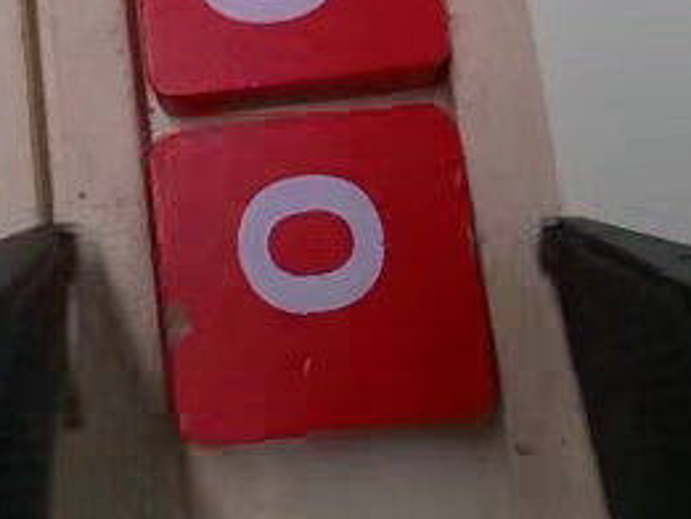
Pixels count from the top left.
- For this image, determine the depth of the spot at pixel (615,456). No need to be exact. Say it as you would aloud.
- four inches
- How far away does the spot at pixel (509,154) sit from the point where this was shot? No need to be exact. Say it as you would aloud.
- four inches
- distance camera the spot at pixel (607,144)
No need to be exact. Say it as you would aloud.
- five inches
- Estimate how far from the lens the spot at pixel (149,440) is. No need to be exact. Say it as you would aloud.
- four inches
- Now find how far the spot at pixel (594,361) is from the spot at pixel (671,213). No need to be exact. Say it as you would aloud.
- one inch
